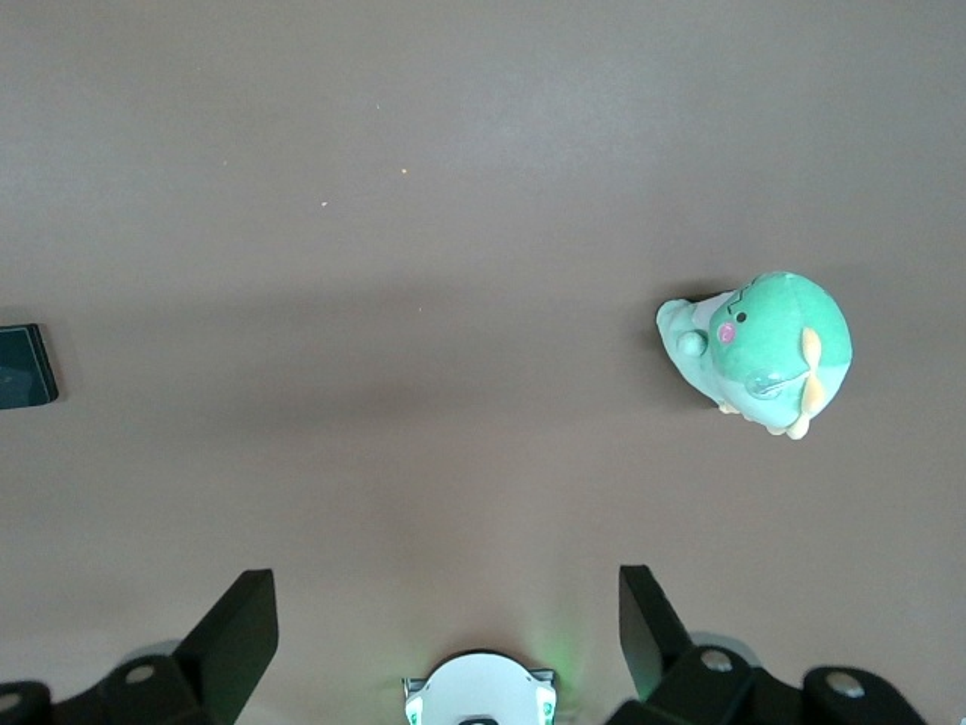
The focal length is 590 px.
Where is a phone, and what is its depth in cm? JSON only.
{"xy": [26, 369], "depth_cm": 58.1}
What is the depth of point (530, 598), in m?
0.695
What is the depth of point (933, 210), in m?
0.578
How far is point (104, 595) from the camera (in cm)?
67.8
